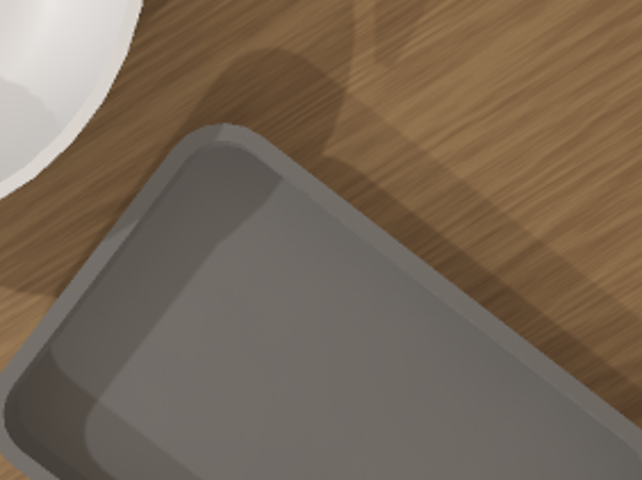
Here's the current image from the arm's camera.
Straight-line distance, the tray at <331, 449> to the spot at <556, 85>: 10.5 cm.
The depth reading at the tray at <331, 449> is 21.8 cm.
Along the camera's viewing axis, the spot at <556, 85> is 22.3 cm out.
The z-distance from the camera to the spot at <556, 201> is 22.3 cm.
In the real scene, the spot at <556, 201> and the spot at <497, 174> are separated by 1.6 cm, point to point.
